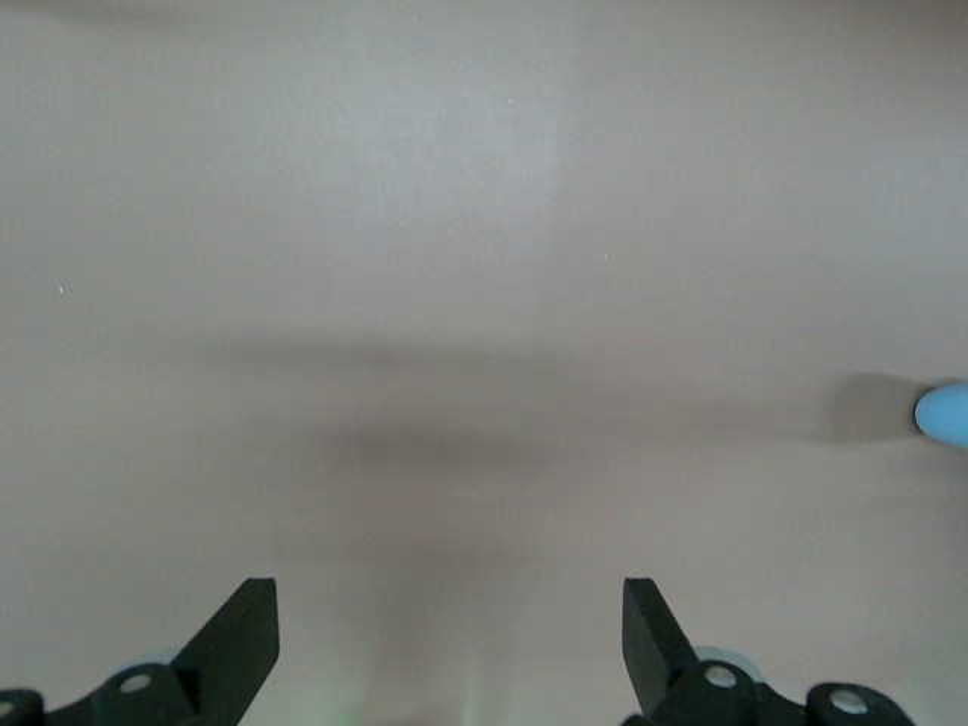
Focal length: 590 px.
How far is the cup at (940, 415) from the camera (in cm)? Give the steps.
Real size ~ 6.0 cm
Edges: (940, 386), (940, 442)
Size in the image = 442 - 386 = 56 px
Distance = focal length * real size / size in the image = 590 * 6.0 / 56 = 63.2 cm
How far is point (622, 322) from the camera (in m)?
0.581
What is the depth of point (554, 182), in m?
0.539
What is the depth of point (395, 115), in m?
0.510
